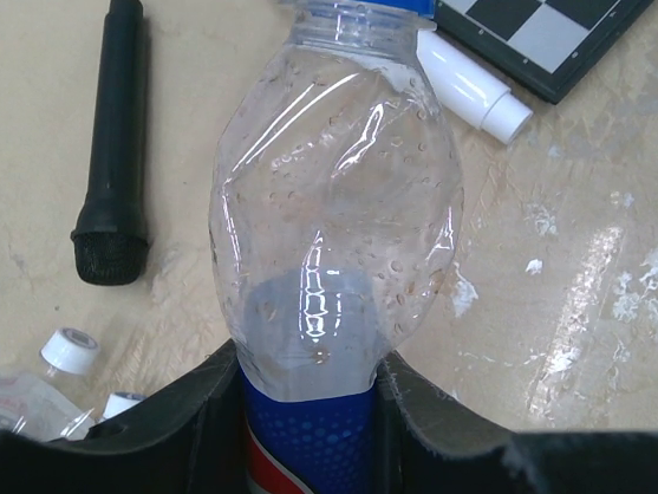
How far into the scene is the surface at x=643, y=90, counting from the camera? No need to be exact. Answer: approximately 29 cm
Tell me which of the surface at x=19, y=348 and the surface at x=337, y=27 is more distant from the lens. Answer: the surface at x=19, y=348
nearer the camera? the surface at x=305, y=375 or the surface at x=475, y=88 Answer: the surface at x=305, y=375
Estimate the distance from the camera to the surface at x=223, y=85. No need to be exact. Answer: approximately 36 cm
what depth is the surface at x=147, y=242 at
No need to be exact. Answer: approximately 33 cm
